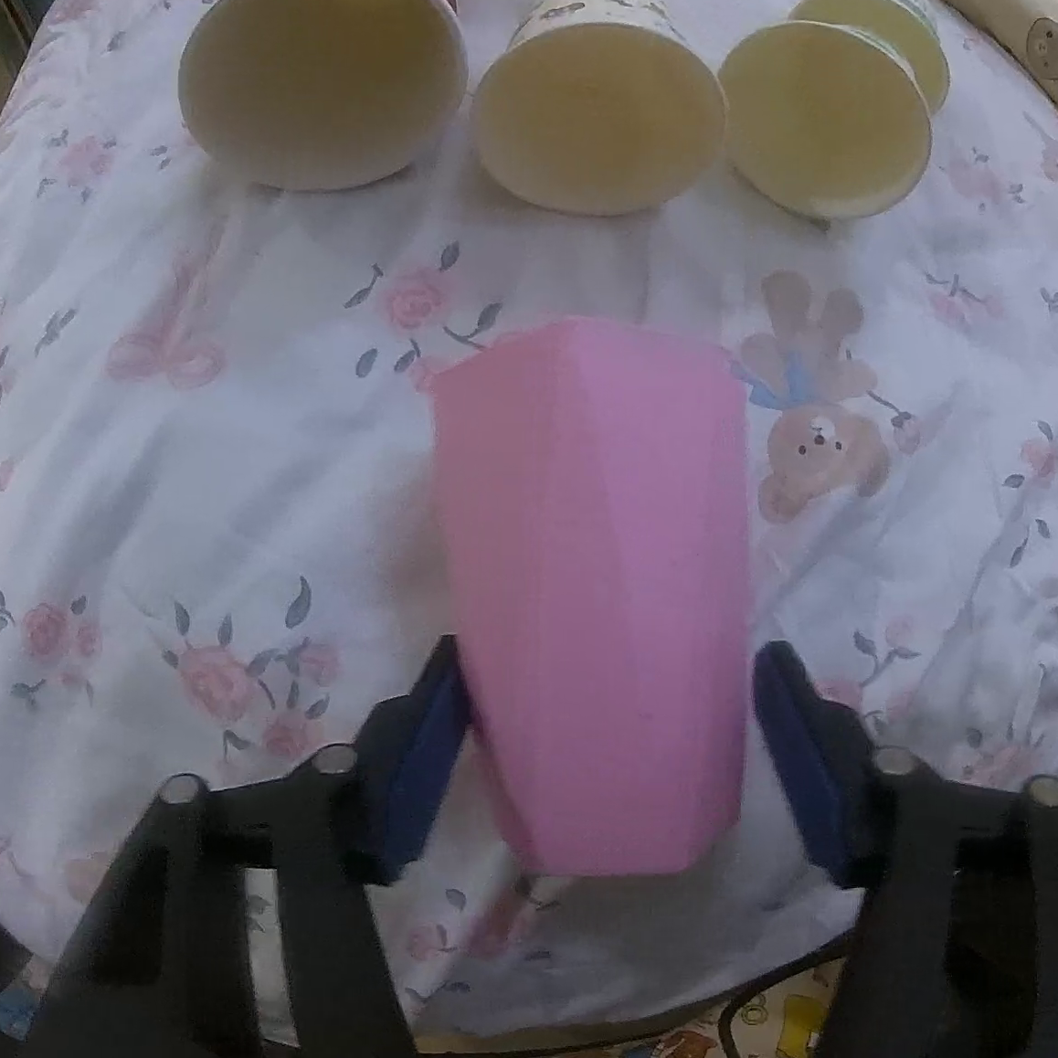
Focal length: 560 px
### Width across the pink faceted cup, please.
5.6 cm.

### What is the distance between the camera and the pink faceted cup?
8.7 cm.

